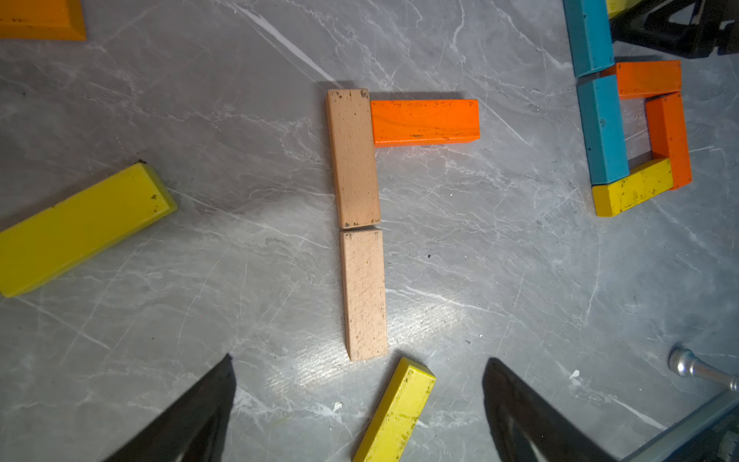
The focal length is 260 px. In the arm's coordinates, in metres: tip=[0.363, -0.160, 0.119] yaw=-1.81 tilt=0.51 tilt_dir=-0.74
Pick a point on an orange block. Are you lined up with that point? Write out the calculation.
Orange block: pixel (423, 121)
Spot straight below the gripper: (326, 295)
Error right in the picture: about 0.070 m
Error up in the picture: about 0.121 m
Picture right, in the arm's axes = (cos(yaw), sin(yaw)) = (cos(-1.81), sin(-1.81)) = (-0.237, -0.972)
Picture up, in the arm's axes = (-sin(yaw), cos(yaw)) = (0.972, -0.237)
Move = error right * picture right + error up * picture up = 0.070 * (-0.237, -0.972) + 0.121 * (0.972, -0.237) = (0.101, -0.097) m
New position = tip + move = (0.363, -0.160) + (0.101, -0.097) = (0.464, -0.257) m
Distance to move = sqrt(0.101^2 + (-0.097)^2) = 0.140 m
Lined up (within 0.02 m)? 0.140 >= 0.02, so no
